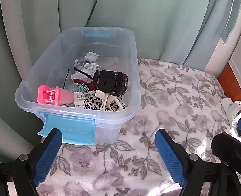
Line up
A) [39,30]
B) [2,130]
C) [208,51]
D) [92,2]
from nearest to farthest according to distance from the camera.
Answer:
1. [2,130]
2. [39,30]
3. [92,2]
4. [208,51]

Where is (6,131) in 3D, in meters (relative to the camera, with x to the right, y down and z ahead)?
(-0.238, 0.074, 0.194)

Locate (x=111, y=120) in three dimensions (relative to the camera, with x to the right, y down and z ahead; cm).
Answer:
(-1.1, 2.7, 16.1)

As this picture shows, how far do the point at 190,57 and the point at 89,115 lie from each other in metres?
0.487

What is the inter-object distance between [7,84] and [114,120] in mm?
311

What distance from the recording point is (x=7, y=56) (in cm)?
22.5

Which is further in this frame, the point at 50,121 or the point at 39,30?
the point at 39,30

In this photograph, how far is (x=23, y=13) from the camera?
0.620 ft

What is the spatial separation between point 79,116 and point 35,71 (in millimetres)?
147

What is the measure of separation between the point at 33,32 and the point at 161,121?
419mm

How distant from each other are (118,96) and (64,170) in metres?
0.215

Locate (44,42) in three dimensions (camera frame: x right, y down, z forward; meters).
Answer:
(-0.212, -0.157, 0.299)

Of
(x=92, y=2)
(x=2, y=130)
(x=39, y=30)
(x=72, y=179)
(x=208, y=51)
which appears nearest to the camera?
(x=2, y=130)

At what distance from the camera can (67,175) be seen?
23.7cm

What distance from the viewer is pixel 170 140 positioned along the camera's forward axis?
0.093 m

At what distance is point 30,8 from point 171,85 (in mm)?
485

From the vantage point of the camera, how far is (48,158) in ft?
0.246

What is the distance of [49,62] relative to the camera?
0.267 m

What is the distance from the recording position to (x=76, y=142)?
165mm

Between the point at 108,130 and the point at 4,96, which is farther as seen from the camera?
the point at 4,96

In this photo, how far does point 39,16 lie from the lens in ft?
0.771

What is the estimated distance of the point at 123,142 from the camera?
0.305 metres

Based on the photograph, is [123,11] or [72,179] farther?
[123,11]
